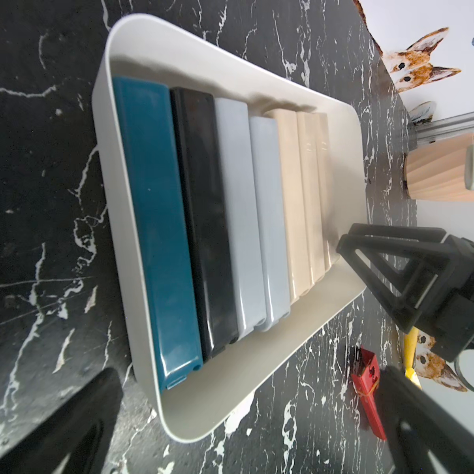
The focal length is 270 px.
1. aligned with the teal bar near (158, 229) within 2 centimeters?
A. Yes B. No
B
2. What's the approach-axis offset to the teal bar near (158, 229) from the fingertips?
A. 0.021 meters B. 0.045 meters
B
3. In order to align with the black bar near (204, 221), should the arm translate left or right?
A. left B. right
A
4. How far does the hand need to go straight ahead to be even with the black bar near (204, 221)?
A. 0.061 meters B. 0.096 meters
A
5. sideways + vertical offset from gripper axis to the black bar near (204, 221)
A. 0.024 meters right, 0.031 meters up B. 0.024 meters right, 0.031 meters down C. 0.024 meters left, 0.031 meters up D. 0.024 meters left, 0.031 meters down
C
